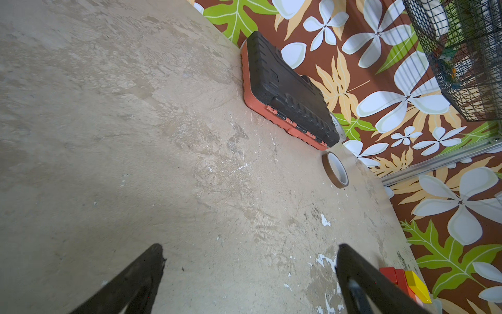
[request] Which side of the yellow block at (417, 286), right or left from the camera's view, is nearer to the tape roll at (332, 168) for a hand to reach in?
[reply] Left.
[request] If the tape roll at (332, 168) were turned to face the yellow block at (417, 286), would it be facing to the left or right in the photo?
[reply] Right.
